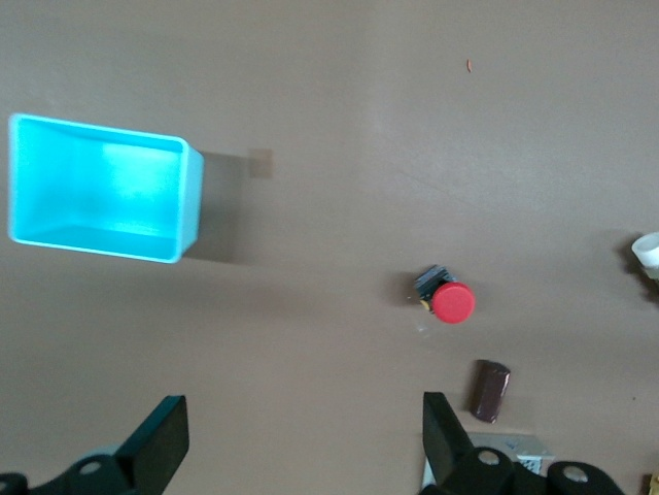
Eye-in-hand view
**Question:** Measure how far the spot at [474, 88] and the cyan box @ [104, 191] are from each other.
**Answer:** roughly 388 mm

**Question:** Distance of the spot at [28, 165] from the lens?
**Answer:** roughly 343 mm

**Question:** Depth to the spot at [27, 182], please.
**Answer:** roughly 344 mm

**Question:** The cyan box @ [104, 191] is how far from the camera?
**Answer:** roughly 404 mm

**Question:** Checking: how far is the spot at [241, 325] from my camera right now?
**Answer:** roughly 433 mm

